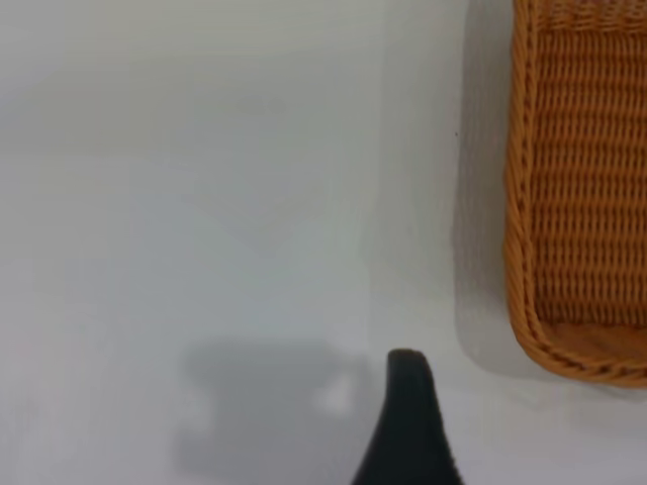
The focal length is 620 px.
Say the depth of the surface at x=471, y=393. about 41.5 centimeters
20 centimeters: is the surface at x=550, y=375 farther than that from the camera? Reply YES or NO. YES
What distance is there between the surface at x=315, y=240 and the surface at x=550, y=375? about 18.3 centimeters
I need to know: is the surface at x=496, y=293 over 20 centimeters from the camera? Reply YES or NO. YES
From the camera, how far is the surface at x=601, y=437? about 41.2 centimeters
